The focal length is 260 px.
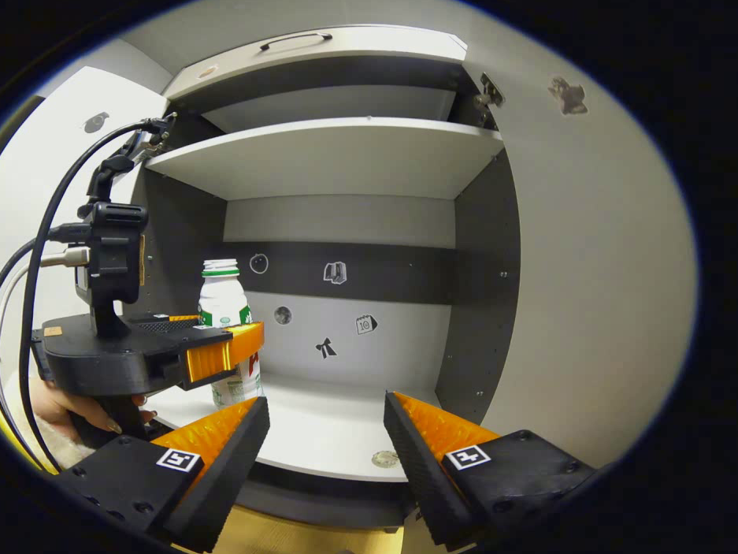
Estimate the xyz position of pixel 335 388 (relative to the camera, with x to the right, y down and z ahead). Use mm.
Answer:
(-58, 248, 446)

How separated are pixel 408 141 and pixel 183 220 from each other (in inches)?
15.50

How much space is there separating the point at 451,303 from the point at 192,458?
1.491 ft

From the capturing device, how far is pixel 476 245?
348mm

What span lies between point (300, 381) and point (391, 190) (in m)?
0.456

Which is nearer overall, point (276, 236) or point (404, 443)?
point (404, 443)

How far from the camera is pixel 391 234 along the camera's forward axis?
458mm

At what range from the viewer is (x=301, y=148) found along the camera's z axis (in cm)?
27.8

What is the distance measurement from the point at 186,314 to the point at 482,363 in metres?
0.494

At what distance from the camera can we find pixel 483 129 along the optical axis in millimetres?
222

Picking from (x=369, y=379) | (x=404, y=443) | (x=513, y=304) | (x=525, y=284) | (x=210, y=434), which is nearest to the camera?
(x=210, y=434)

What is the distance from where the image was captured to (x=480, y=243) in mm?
335

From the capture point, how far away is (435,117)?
1.290ft

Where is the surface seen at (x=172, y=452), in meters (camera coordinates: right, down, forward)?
(-0.069, 0.077, 0.049)

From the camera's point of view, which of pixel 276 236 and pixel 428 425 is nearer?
pixel 428 425

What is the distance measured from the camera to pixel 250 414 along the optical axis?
106 mm

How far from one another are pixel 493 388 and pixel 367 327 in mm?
274

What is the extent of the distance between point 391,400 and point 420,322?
332mm

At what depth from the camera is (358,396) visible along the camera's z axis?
1.397ft

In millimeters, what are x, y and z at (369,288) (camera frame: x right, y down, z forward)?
(0, 24, 458)

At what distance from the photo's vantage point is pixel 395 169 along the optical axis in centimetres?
34.6

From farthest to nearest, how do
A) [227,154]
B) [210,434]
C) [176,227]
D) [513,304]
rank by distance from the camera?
[176,227] > [227,154] > [513,304] > [210,434]

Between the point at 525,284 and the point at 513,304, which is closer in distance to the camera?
the point at 525,284
